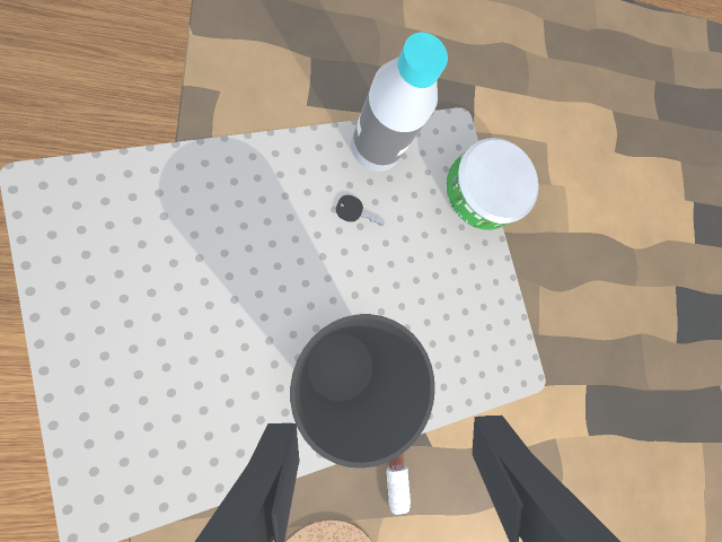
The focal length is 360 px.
* **range to the key at (354,210):** 13.2 inches
* **sensor-to-surface at (577,106) distance:** 16.2 inches
* **depth reading for the can at (492,184):** 13.1 inches
* **the surface at (343,533) distance from lens:** 11.6 inches
* **the plug at (398,486) depth estimate:** 11.9 inches
